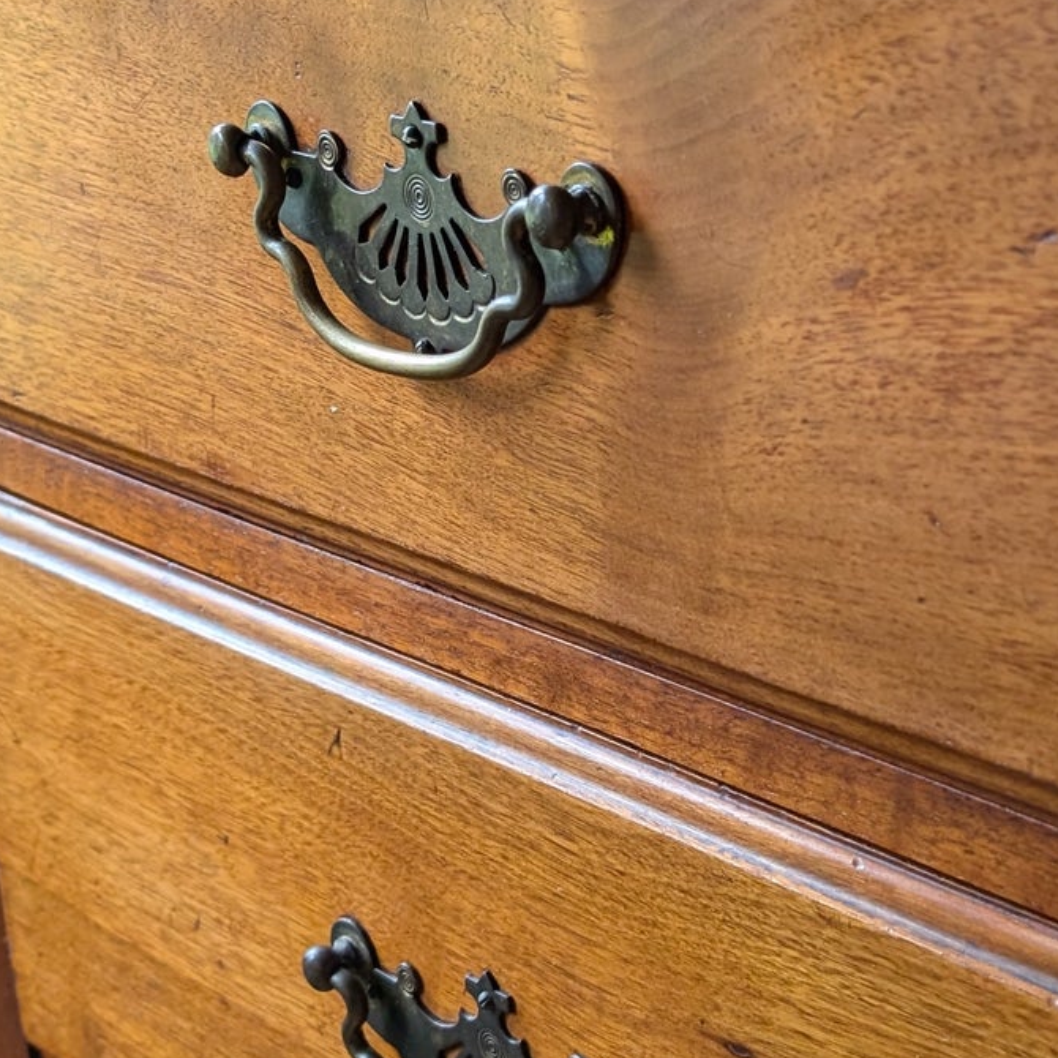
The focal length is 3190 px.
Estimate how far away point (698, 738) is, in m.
0.72
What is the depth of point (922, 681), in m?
0.67
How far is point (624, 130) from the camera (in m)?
0.69
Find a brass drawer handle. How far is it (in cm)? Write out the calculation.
Location: (420, 245)
Opposite edges: (215, 166), (604, 286)
Size in the image = sqrt((604 - 215)**2 + (286 - 166)**2) = 407 px
Physical size ~ 9.3 cm
Depth = focal length * physical size / size in the image = 3190 * 9.3 / 407 = 72.9 cm
